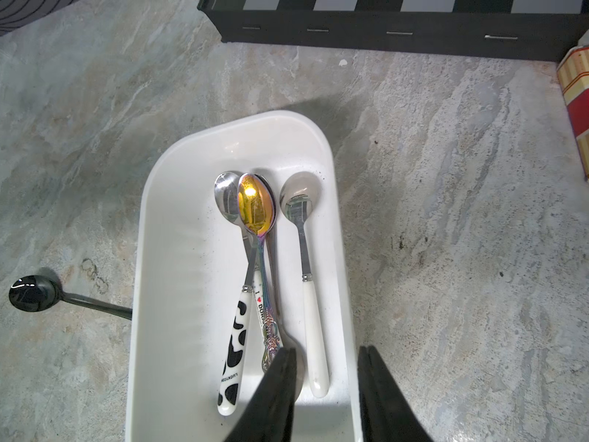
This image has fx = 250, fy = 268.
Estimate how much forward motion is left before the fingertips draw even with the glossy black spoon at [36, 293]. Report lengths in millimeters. 152 mm
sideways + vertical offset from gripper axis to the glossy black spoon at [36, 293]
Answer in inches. Left: 12.8 in, then down: 4.3 in
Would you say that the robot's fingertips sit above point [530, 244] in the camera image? No
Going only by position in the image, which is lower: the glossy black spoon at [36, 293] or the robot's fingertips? The robot's fingertips
